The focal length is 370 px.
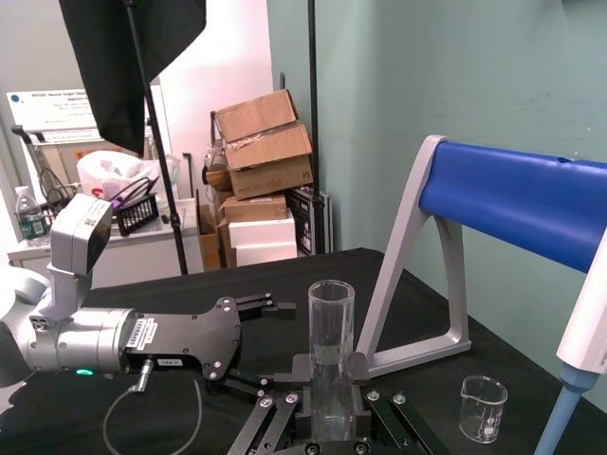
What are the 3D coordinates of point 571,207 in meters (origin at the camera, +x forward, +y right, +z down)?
(0.247, 0.176, -0.018)

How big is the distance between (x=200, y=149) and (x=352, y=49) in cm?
149.0

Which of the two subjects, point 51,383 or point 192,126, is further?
point 192,126

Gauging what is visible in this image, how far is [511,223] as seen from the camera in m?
0.285

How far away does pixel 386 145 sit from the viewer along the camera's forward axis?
4.055ft

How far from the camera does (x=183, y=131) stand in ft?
8.173

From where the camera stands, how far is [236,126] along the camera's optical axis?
1715 mm

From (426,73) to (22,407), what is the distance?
1058 millimetres

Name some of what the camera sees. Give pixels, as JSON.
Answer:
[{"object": "test tube", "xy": [332, 332]}]

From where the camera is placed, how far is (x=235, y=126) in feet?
5.623

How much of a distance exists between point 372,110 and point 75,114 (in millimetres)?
2124

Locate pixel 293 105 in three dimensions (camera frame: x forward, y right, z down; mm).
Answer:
(1762, -65, -605)

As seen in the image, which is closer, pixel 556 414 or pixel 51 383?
pixel 556 414

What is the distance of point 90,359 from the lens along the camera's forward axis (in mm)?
312

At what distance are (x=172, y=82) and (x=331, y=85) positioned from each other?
130.1cm

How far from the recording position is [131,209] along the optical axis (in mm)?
1185

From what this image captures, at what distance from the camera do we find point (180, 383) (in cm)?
43.6
